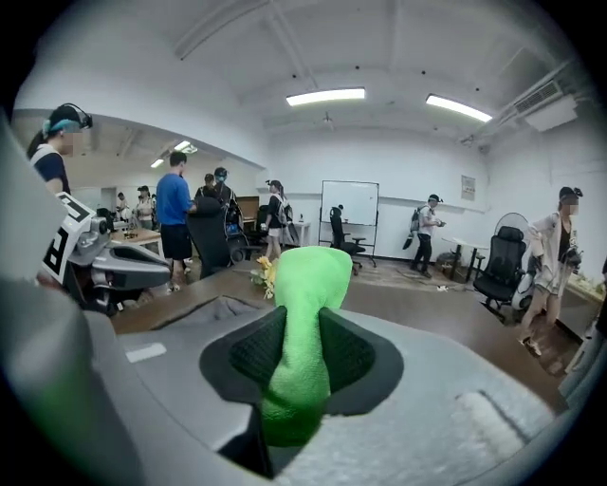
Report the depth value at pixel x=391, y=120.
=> 225.6 centimeters, roughly.
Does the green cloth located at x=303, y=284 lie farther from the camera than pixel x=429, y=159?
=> No
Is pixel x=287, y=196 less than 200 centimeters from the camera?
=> No
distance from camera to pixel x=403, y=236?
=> Its depth is about 288.2 centimeters.
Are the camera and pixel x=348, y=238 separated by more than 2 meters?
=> Yes
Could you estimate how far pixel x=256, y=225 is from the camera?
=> Its depth is about 388.1 centimeters.
